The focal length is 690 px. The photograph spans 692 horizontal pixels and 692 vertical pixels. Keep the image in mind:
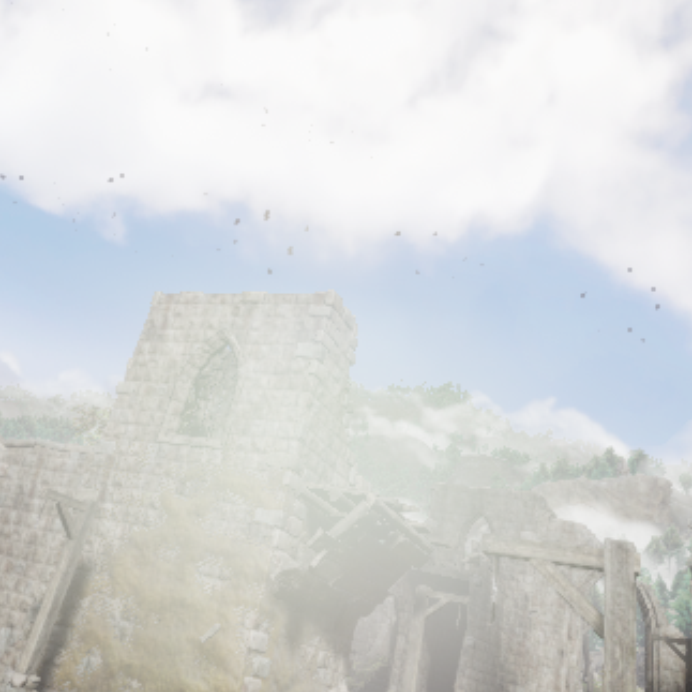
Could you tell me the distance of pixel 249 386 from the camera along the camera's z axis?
1791cm

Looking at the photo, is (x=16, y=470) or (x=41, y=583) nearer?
(x=41, y=583)

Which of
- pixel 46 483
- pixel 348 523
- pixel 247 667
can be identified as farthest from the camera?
pixel 46 483

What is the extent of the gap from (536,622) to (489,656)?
10.9 ft

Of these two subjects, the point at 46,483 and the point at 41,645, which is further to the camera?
the point at 46,483

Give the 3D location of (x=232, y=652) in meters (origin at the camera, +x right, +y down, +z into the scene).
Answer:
(-2.42, 6.36, 14.99)

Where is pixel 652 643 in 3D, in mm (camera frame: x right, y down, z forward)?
(13941, 13478, 33262)

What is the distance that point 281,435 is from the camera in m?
16.9

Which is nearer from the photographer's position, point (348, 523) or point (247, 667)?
point (247, 667)

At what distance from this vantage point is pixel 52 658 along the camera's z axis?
16.4 m

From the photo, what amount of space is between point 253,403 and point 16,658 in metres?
9.04

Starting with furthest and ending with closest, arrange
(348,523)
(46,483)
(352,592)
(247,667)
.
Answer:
(46,483)
(352,592)
(348,523)
(247,667)

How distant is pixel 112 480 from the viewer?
1811cm

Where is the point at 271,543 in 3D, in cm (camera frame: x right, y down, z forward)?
(-172, 435, 1580)

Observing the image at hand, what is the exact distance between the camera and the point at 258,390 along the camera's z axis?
58.2 ft

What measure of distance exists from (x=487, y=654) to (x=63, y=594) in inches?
941

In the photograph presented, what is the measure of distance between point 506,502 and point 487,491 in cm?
122

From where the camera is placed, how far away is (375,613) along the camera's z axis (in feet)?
231

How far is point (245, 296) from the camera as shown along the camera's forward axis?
19343 mm

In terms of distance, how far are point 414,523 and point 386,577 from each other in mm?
2278

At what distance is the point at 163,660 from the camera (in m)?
15.4

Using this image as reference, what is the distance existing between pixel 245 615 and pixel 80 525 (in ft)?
13.9

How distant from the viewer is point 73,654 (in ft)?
53.4
